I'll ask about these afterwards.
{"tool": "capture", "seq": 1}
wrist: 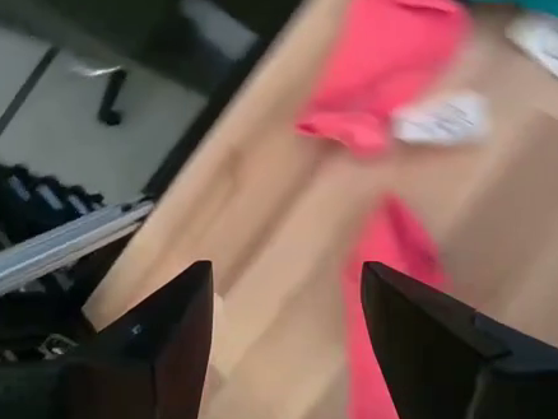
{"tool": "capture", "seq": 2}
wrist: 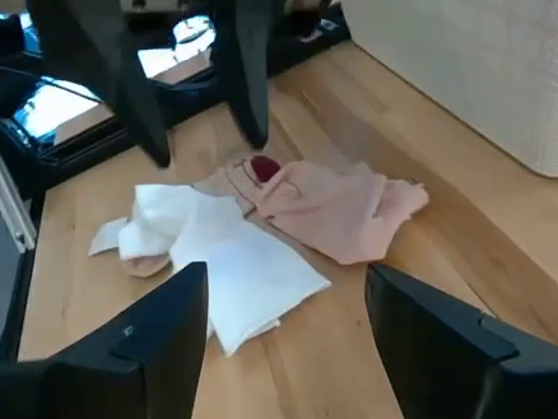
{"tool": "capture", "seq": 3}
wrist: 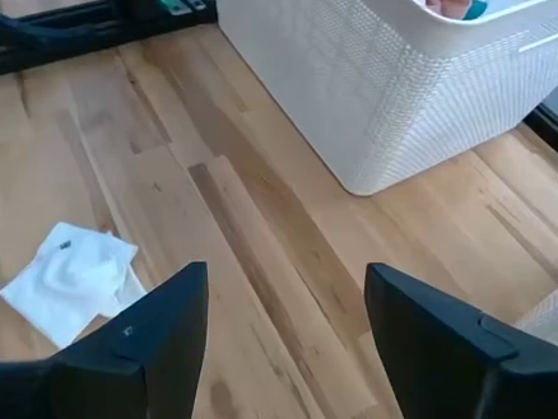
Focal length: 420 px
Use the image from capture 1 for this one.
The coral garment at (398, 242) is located 13.7 cm from the end effector's fingertips.
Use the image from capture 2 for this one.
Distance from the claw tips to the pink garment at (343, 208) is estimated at 23.0 cm.
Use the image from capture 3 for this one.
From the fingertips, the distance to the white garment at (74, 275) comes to 28.9 cm.
